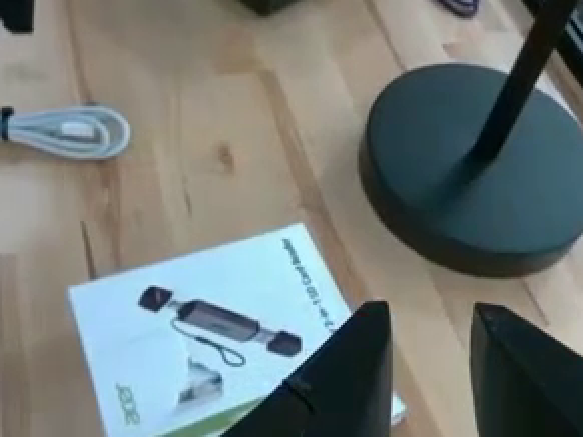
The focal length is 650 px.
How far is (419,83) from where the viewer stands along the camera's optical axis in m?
0.413

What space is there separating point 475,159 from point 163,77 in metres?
0.203

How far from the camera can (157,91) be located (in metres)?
0.421

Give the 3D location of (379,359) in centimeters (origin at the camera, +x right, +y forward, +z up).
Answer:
(1.1, 8.2, -1.8)

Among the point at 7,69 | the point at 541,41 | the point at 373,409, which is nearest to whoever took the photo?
the point at 373,409

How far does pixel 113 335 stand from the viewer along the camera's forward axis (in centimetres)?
29.4

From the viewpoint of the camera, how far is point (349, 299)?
0.350 metres

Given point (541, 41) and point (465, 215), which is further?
point (465, 215)

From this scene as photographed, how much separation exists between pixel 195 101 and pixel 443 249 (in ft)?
0.593

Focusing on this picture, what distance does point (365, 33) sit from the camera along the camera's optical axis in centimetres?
47.8

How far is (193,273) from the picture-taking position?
1.030 ft

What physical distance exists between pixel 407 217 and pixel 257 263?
0.092m

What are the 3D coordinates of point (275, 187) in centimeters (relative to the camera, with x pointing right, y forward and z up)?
(-0.8, 38.8, 1.8)

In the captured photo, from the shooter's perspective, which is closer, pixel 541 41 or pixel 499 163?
pixel 541 41

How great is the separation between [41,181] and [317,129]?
16.1 cm

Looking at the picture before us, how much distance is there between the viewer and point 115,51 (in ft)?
1.430

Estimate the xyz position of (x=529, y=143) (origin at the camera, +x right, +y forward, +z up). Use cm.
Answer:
(15.0, 39.4, 4.7)

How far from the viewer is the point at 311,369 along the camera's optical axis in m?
0.079

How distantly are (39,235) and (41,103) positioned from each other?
0.093 metres

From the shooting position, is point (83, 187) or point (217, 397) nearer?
point (217, 397)

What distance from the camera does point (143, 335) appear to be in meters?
0.295

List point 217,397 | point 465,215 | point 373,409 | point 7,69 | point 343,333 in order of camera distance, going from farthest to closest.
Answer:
point 7,69
point 465,215
point 217,397
point 343,333
point 373,409

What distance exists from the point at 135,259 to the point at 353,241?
11.7cm
